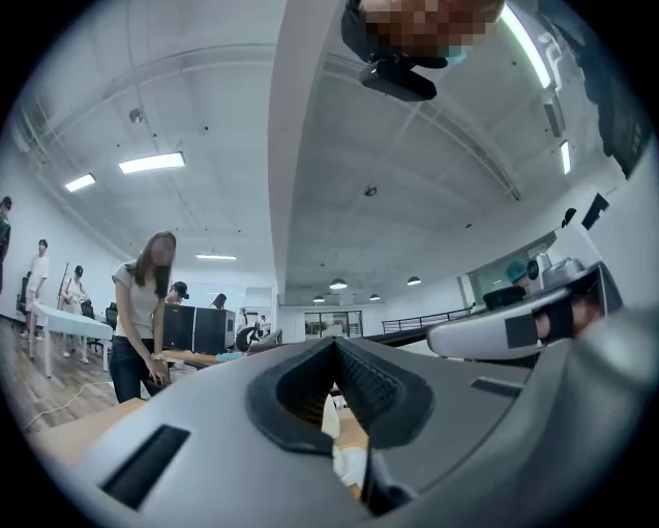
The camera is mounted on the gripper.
**distance from camera to point (258,253)? Answer in m.**
4.91

**Does point (293,177) appear closer to the camera than point (233,163) in this picture?**
Yes.

**Tell me: point (389,167) or point (350,196), which is nearer the camera?**
point (389,167)

**Estimate, in the real 3D scene, the distance from point (275,234) to point (235,250). Answer in m.**
3.67

**What depth does the camera see point (235,250) at? Answer in m.**
4.62

**the depth at point (275,234)? Answer in m.**
1.83

